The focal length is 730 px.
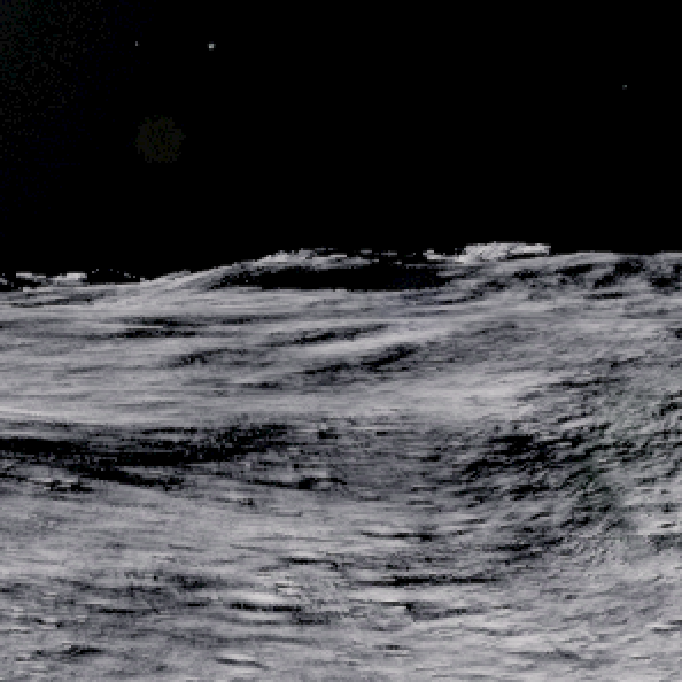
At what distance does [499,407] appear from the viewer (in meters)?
49.9

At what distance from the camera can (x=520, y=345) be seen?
7557cm

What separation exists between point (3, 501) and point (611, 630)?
16593 millimetres

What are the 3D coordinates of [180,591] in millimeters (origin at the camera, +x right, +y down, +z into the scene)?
(-3781, 5571, 17730)

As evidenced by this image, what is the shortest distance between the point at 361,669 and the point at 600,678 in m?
4.84

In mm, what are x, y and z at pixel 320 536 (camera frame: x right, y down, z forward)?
(-833, 6049, 25049)

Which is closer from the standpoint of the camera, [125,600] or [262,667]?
[262,667]

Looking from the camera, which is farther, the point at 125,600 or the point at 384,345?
the point at 384,345

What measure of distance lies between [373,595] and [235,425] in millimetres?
21700

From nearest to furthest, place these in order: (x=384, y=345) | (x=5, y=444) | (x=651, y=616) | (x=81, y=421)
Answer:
(x=651, y=616), (x=5, y=444), (x=81, y=421), (x=384, y=345)

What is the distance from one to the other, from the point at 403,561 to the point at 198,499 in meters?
7.90

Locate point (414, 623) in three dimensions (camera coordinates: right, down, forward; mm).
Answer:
(1533, 6279, 18504)

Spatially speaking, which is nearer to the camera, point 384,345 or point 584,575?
point 584,575

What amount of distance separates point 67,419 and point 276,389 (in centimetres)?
1971

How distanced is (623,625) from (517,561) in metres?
5.17

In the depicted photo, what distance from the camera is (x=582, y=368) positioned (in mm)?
64335

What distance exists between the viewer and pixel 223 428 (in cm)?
3998

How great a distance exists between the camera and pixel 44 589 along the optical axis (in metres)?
15.9

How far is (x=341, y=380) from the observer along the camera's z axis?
6158 centimetres

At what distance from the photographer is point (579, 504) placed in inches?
1240

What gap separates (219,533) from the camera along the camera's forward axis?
23.6m

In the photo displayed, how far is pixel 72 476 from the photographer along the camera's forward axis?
26.8 meters

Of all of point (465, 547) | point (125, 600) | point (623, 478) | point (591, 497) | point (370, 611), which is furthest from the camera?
point (623, 478)
